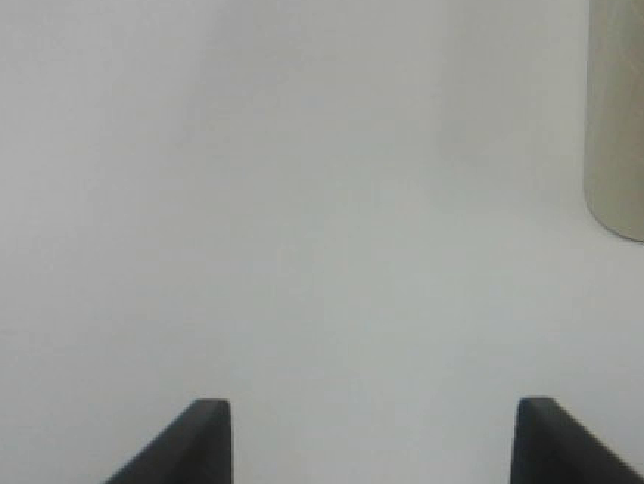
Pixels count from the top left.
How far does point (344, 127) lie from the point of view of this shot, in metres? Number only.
0.406
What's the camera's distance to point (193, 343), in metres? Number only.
0.343
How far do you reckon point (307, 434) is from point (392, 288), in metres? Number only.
0.081
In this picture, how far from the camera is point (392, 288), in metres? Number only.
0.353
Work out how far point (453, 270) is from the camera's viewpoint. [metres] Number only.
0.356
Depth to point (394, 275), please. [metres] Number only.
0.357
